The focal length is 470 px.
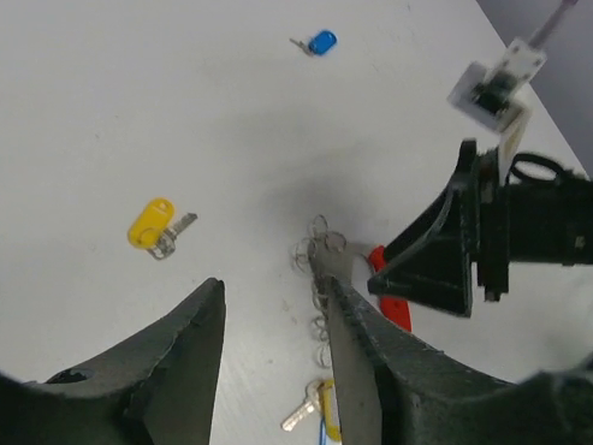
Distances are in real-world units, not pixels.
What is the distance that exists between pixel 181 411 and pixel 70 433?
3.8 centimetres

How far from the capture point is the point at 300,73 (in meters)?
0.518

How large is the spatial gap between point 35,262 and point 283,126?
0.856 feet

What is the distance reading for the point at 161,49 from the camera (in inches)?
17.59

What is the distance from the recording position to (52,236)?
0.339 meters

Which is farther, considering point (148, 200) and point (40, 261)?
point (148, 200)

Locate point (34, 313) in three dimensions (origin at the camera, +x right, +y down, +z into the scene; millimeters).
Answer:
(-181, 63, 315)

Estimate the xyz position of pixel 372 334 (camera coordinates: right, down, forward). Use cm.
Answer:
(1.5, 2.3, 9.6)

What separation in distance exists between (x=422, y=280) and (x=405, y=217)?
6.79 inches

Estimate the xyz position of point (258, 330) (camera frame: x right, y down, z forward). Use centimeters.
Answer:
(-3.2, 8.8, 38.3)

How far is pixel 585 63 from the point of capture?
0.710m

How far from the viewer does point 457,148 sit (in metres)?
0.589

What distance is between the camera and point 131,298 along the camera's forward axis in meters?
0.348

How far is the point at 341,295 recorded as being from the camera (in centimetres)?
12.7

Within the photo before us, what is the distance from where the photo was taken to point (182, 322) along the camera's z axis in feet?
0.333

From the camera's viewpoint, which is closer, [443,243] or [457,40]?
[443,243]

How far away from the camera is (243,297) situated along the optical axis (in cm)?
38.9

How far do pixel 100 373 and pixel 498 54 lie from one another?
779mm

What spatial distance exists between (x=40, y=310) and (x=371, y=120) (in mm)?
386

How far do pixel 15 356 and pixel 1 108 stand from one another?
19.2cm

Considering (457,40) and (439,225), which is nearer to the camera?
(439,225)

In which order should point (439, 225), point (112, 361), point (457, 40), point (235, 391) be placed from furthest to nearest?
1. point (457, 40)
2. point (235, 391)
3. point (439, 225)
4. point (112, 361)

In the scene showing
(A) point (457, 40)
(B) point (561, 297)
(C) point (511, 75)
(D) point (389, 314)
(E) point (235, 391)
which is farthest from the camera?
(A) point (457, 40)
